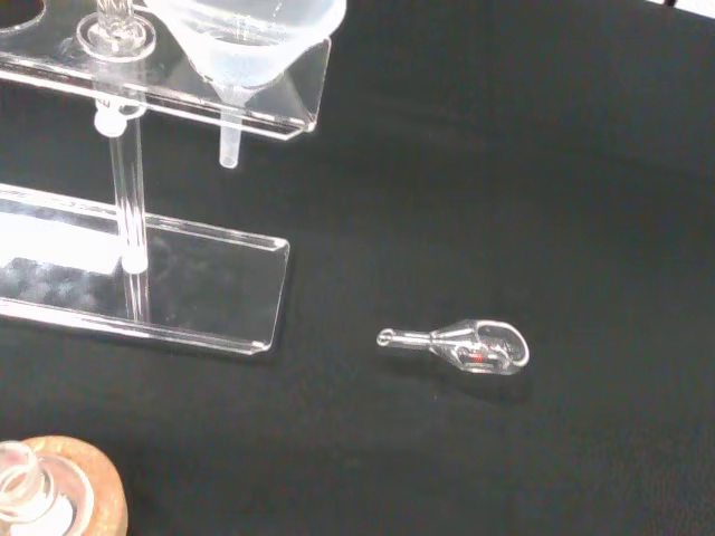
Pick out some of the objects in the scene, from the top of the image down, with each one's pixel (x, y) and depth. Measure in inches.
clear acrylic rack: [123, 269], 18.3 in
clear plastic funnel: [473, 346], 18.7 in
clear glass bottle: [43, 494], 12.3 in

